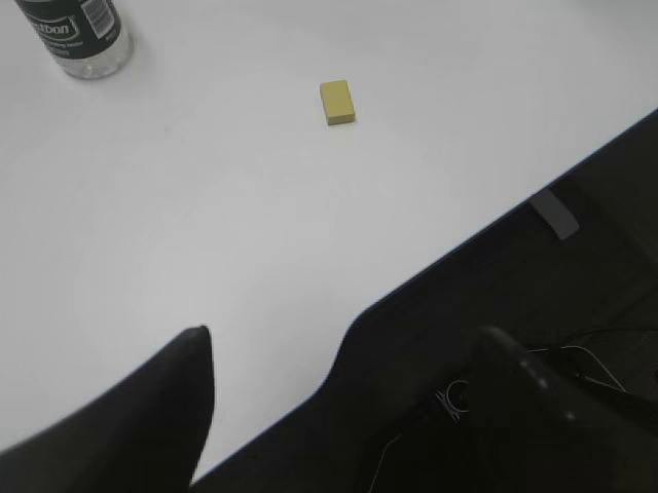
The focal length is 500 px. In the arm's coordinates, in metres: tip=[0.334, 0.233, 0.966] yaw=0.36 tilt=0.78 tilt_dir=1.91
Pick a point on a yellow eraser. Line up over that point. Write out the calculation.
Yellow eraser: pixel (336, 98)
Spot straight below the gripper: (319, 438)
Error right in the image ≈ 0.004 m
Error up in the image ≈ 0.225 m
Image right, in the arm's axes = (cos(yaw), sin(yaw)) = (cos(0.36), sin(0.36)) = (0.936, 0.352)
Image up, in the arm's axes = (-sin(yaw), cos(yaw)) = (-0.352, 0.936)
Move = error right × image right + error up × image up = 0.004 × (0.936, 0.352) + 0.225 × (-0.352, 0.936) = (-0.075, 0.212) m
Target = tip + move = (0.334, 0.233) + (-0.075, 0.212) = (0.259, 0.445) m
Length of the move = √((-0.075)² + 0.212²) = 0.225 m
Lined up to begin with (within 0.02 m)? 0.225 ≥ 0.02, so no
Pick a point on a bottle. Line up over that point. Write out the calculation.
Bottle: pixel (85, 35)
Spot straight below the gripper: (319, 438)
Error right in the image ≈ -0.173 m
Error up in the image ≈ 0.250 m
Image right, in the arm's axes = (cos(yaw), sin(yaw)) = (cos(0.36), sin(0.36)) = (0.936, 0.352)
Image up, in the arm's axes = (-sin(yaw), cos(yaw)) = (-0.352, 0.936)
Move = error right × image right + error up × image up = -0.173 × (0.936, 0.352) + 0.250 × (-0.352, 0.936) = (-0.250, 0.173) m
Target = tip + move = (0.334, 0.233) + (-0.250, 0.173) = (0.084, 0.406) m
Length of the move = √((-0.250)² + 0.173²) = 0.304 m
Lined up to begin with (within 0.02 m)? 0.304 ≥ 0.02, so no
